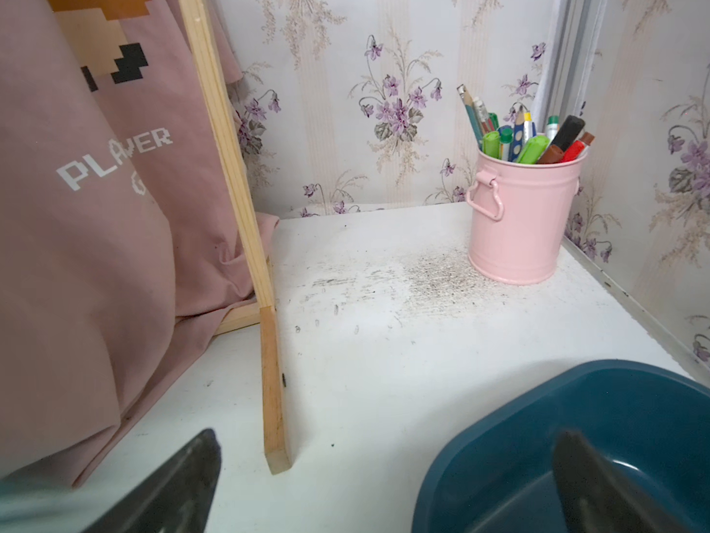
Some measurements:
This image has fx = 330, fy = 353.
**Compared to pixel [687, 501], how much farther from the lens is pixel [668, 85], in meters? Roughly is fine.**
0.13 meters

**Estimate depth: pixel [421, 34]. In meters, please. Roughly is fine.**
0.41 meters

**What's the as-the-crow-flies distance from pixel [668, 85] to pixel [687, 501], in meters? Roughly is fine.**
0.34 meters

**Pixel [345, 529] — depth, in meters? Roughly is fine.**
0.18 meters

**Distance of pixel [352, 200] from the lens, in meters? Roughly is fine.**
0.52 meters

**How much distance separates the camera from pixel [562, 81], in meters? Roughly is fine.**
0.41 meters

